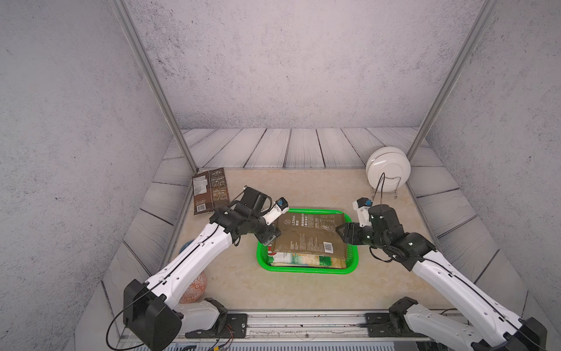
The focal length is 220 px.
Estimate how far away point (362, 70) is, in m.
0.881
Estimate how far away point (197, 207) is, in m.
1.042
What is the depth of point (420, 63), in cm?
85.9
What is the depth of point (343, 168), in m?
1.258
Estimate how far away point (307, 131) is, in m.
1.084
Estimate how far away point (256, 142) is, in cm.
114.5
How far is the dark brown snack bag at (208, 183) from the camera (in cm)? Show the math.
True size ≈ 16.8 cm
Edges: (192, 186), (225, 180)
Size in pixels = √((225 − 192)² + (186 − 180)²) = 34 px
Distance from the camera = focal length × true size / size in pixels = 220 × 16.8 / 34 = 108.7 cm
